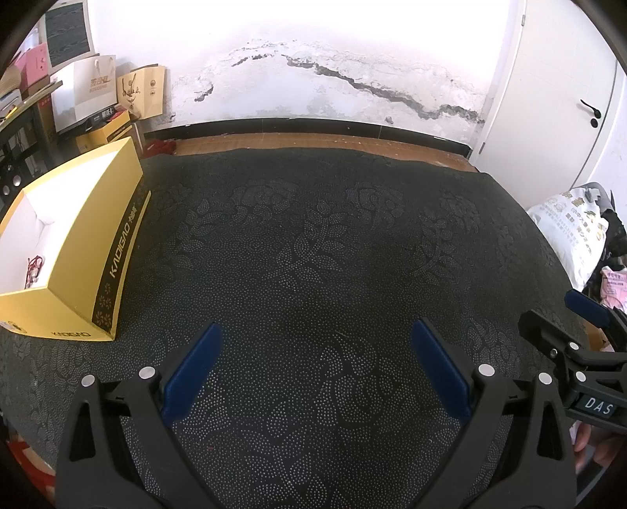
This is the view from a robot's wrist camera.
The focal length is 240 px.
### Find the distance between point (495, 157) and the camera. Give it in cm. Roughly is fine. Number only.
127

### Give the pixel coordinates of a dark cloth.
(314, 255)

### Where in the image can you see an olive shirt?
No olive shirt in view

